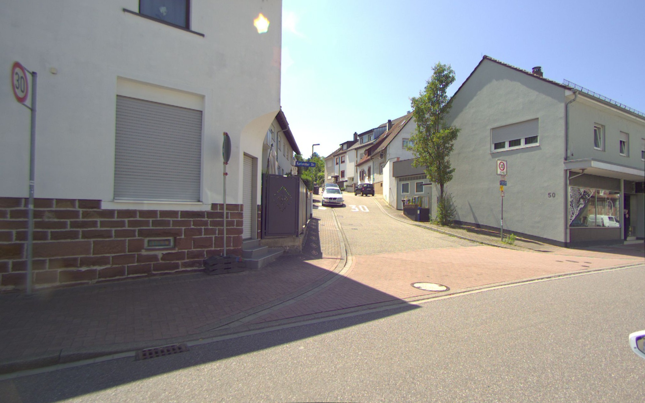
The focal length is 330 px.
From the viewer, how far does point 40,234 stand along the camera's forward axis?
18.9ft

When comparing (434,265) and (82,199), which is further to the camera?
(434,265)

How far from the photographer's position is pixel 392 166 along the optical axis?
26874 mm

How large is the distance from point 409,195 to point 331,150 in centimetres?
5475

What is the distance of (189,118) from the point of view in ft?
24.6

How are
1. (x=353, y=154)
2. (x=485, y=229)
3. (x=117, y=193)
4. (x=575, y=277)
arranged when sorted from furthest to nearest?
1. (x=353, y=154)
2. (x=485, y=229)
3. (x=575, y=277)
4. (x=117, y=193)

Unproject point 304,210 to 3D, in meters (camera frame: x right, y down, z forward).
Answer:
(-0.89, 0.26, 14.48)

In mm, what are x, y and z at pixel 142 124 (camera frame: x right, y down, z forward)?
(-3823, -1603, 6925)

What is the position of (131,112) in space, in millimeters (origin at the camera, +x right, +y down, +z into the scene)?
(-3969, -1797, 6781)

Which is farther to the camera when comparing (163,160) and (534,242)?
(534,242)

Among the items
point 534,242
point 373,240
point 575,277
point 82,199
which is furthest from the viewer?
point 534,242

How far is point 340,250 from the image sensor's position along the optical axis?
10.3m

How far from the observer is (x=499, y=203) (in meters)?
17.1

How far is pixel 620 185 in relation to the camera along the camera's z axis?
18059mm

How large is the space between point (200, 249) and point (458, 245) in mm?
9245

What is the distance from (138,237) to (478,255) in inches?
367

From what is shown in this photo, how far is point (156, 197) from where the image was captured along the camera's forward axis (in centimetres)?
713

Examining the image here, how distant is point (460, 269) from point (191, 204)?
6594 mm

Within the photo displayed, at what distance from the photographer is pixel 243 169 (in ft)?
28.3

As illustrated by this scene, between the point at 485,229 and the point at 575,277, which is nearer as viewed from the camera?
the point at 575,277

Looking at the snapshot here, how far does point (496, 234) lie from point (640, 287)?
882 cm

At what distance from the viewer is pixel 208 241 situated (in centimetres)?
749

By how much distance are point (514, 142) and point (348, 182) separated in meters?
48.4
